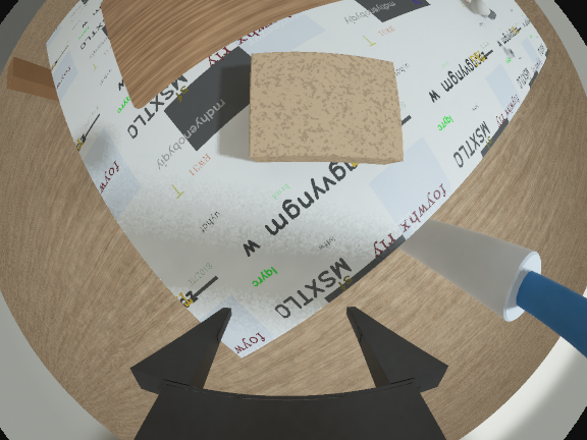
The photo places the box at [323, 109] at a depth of 10.8 cm.
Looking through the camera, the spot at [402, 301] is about 86.5 cm away.
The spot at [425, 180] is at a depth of 14.3 cm.
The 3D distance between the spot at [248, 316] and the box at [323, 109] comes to 15.4 cm.
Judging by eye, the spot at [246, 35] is 12.3 cm from the camera.
